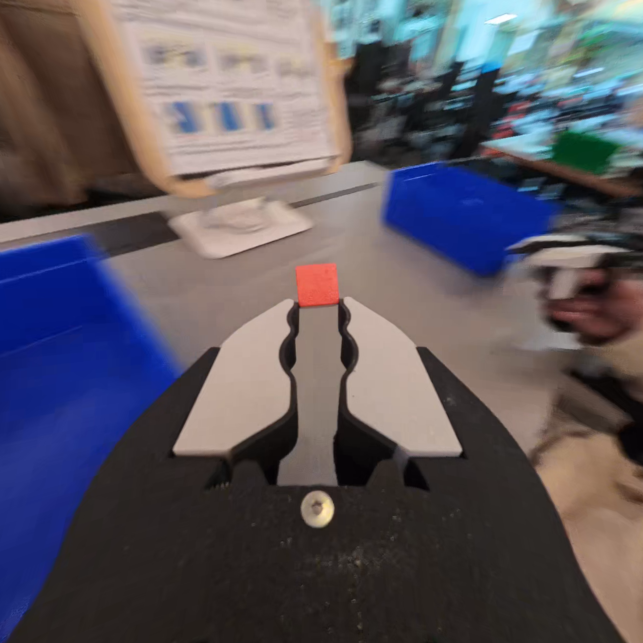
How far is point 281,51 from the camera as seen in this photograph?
15.27 inches

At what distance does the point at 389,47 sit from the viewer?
2393mm

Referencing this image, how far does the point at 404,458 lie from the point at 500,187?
0.731 metres

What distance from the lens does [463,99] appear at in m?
3.685

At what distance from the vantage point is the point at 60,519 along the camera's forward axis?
0.202 meters

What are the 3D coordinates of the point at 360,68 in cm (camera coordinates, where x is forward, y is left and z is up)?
(239.5, -34.3, 224.6)

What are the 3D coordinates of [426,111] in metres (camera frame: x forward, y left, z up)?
(3.078, -1.202, 2.398)

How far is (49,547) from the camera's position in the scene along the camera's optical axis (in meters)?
0.191

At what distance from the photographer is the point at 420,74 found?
12.894ft

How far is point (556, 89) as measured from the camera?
13.936 ft

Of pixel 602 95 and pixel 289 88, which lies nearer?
pixel 289 88

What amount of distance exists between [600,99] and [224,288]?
5.977m

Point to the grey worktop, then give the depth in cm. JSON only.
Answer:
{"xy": [400, 313], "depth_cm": 41.7}

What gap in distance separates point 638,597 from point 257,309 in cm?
48.7

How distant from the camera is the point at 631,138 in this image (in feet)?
5.829

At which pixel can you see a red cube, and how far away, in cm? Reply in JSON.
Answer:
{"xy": [317, 285], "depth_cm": 13.2}

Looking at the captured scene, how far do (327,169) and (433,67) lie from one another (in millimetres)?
5228

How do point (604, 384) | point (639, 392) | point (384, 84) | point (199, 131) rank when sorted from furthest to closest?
point (384, 84) > point (604, 384) > point (639, 392) > point (199, 131)

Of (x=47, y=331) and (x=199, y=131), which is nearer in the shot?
(x=47, y=331)
